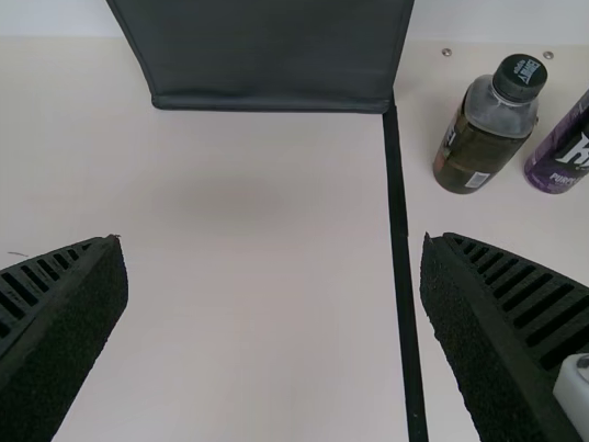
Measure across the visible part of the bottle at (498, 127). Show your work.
Actual size ≈ 6.7 cm
Edge pixels: (458, 107), (525, 141)
Apparent size = √((525 − 458)² + (141 − 107)²) = 75 px
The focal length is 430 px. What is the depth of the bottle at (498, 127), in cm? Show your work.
Distance from the camera = focal length × actual size / apparent size = 430 × 6.7 / 75 = 38.4 cm
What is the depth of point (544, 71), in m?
0.357
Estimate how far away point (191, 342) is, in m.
0.422
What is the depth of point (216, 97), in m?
0.532
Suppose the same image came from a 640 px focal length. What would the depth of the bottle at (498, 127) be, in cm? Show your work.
Distance from the camera = focal length × actual size / apparent size = 640 × 6.7 / 75 = 57.2 cm
